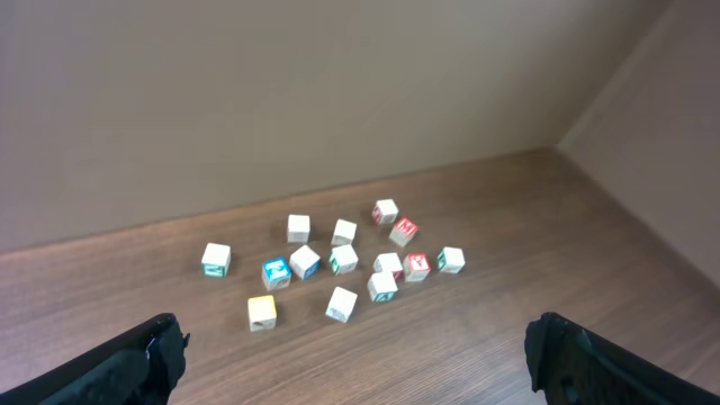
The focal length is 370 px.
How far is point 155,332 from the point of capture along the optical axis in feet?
0.274

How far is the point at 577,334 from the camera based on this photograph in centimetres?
7.9

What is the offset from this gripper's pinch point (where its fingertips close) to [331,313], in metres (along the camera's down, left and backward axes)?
(0.112, 0.038, -0.386)

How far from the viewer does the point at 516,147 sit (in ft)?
2.848

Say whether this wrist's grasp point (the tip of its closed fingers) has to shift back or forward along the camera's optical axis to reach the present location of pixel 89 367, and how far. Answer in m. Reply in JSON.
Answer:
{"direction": "back", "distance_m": 0.030}

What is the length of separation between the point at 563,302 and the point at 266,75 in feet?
1.870

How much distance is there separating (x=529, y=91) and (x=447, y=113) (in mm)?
200

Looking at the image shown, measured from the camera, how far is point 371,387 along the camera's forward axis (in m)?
0.438

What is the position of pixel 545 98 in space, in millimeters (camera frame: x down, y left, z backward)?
(-219, -385, -760)

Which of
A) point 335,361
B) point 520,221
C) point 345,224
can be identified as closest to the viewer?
point 335,361

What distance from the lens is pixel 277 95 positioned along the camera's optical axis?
459mm

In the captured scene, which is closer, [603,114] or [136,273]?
[136,273]

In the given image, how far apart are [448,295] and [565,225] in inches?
13.65

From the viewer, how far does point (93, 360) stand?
6.7 cm

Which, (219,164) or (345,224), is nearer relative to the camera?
(219,164)

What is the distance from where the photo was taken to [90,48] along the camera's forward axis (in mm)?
330

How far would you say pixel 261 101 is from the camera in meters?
0.456

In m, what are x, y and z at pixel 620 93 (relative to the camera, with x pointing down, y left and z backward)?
(-0.243, -0.577, -0.803)

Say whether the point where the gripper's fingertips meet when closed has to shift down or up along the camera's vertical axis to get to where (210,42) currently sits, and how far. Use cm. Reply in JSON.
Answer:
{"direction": "up", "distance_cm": 19.9}

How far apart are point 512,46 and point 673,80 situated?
39.4cm

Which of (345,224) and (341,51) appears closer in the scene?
(341,51)

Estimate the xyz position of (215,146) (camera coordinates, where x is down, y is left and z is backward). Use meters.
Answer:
(-0.073, 0.190, -0.474)

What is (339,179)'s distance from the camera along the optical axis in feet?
2.124

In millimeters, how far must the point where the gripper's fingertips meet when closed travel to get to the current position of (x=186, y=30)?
370

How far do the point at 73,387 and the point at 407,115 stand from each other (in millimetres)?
581

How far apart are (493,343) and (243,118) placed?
1.504ft

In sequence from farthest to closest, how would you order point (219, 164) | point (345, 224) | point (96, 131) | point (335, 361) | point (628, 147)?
point (628, 147) → point (345, 224) → point (219, 164) → point (335, 361) → point (96, 131)
